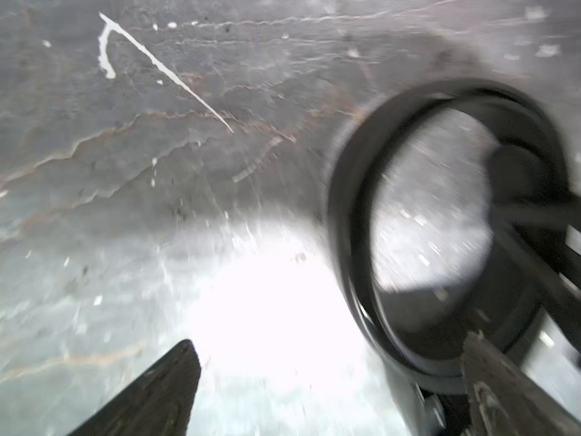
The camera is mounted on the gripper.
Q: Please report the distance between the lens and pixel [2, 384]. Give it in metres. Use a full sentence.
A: The distance from the camera to pixel [2, 384] is 0.157 m.
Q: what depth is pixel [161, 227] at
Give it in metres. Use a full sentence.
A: Pixel [161, 227] appears at a camera distance of 0.150 m.
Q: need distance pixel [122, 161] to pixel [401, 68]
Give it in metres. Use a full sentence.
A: The estimated distance from pixel [401, 68] to pixel [122, 161] is 0.148 m.
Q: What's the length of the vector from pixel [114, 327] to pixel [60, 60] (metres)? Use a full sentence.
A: From pixel [114, 327] to pixel [60, 60] it is 0.116 m.
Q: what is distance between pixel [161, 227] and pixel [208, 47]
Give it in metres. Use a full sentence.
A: The 3D distance between pixel [161, 227] and pixel [208, 47] comes to 0.083 m.
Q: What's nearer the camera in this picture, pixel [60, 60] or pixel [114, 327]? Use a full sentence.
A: Weighing pixel [60, 60] against pixel [114, 327] for camera distance, the nearer is pixel [60, 60].
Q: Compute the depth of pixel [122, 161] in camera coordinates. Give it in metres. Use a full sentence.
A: The distance between the camera and pixel [122, 161] comes out to 0.143 m.
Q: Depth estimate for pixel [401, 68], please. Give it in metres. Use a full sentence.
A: Relative to the camera, pixel [401, 68] sits at a depth of 0.147 m.
